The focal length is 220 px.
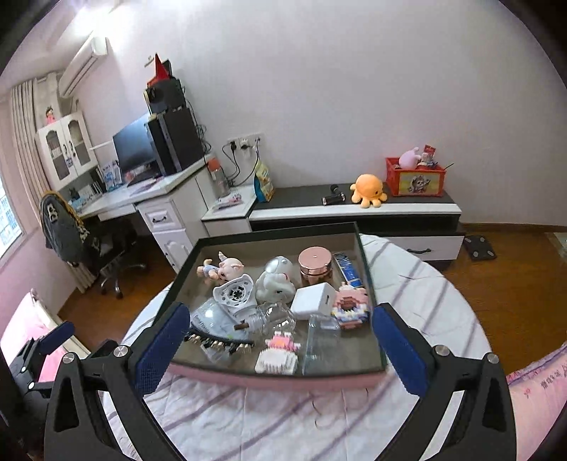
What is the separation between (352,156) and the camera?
1204mm

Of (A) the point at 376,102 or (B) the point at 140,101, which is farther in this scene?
(B) the point at 140,101

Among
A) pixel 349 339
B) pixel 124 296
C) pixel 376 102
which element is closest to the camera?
pixel 349 339

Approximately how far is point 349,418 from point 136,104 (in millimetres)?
2028

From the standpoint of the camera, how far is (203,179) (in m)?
1.272

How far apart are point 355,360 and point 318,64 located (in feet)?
4.340

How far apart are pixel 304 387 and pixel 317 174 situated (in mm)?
1295

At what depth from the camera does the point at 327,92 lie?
998 mm

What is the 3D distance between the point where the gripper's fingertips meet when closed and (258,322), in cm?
13.2

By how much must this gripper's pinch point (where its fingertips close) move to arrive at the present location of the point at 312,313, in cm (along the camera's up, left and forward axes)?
(-4.4, -3.7, 11.1)

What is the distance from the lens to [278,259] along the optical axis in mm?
312

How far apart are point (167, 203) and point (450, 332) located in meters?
1.192

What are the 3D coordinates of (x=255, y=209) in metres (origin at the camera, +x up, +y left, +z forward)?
(0.194, 0.137, 1.250)

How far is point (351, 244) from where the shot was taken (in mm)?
351

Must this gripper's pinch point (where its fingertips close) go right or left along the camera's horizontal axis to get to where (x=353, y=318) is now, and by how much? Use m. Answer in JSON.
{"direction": "right", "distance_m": 0.086}

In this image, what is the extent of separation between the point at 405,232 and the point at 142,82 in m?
2.059

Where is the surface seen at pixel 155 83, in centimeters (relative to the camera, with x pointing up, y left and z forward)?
(92.1, 71.7, 85.1)

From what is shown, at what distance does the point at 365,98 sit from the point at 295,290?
1.204 m

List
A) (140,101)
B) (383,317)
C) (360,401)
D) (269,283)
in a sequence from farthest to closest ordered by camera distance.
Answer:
(140,101), (269,283), (360,401), (383,317)

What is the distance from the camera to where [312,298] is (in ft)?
0.827

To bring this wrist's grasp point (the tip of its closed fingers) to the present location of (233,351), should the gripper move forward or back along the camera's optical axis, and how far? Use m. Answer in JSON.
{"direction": "forward", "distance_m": 0.086}

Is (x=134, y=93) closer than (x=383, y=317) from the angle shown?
No

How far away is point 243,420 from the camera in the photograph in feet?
0.590

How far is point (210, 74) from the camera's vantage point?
1019 millimetres

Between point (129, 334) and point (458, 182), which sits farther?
point (458, 182)

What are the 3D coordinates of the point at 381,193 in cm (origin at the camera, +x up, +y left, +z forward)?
(25.8, -53.1, 103.1)

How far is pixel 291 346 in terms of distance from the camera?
22.6 cm
